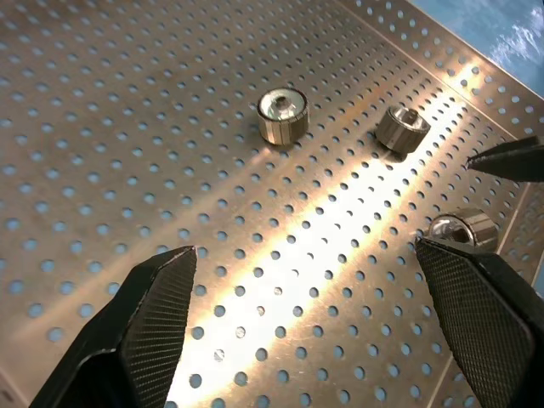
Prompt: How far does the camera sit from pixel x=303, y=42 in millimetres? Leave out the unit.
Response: 371

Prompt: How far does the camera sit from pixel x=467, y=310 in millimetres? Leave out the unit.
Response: 78

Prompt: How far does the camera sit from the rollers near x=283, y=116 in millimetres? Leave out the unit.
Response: 267

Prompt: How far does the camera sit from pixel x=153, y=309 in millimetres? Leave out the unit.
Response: 73

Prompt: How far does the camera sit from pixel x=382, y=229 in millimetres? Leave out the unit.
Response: 278

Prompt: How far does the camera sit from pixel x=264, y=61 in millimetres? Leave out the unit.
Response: 347

